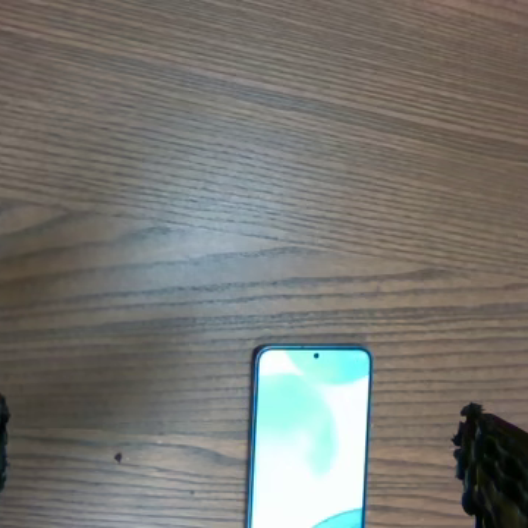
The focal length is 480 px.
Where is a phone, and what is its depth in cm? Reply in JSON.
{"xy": [313, 380], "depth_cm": 28.7}
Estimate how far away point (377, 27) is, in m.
0.306
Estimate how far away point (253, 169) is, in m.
0.286
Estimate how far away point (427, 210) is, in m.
0.315
